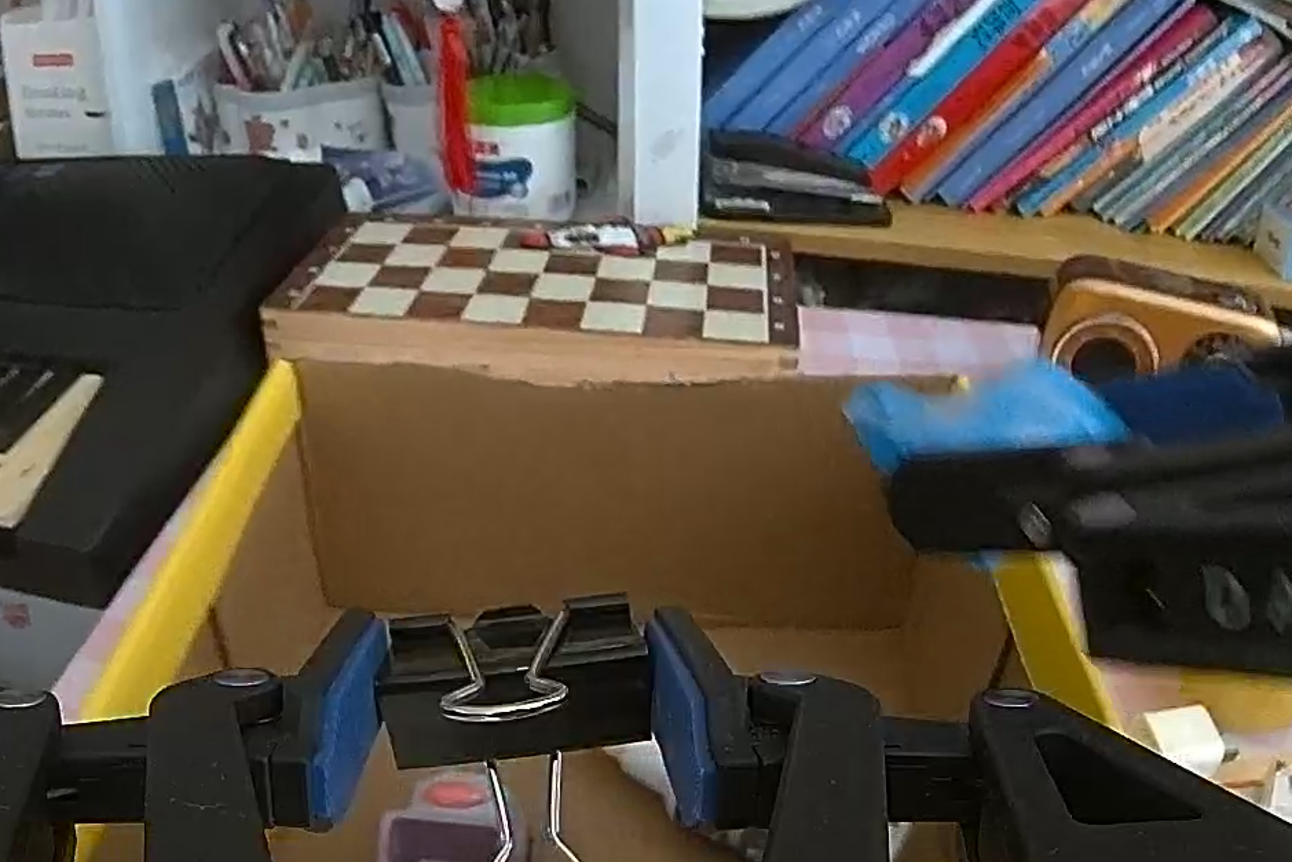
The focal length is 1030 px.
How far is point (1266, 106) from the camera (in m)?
0.58
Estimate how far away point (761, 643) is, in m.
0.38
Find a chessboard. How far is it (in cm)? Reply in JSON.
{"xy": [392, 287], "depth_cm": 55.7}
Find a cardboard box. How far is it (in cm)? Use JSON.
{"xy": [362, 486], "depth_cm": 36.8}
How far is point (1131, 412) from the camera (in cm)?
16.7
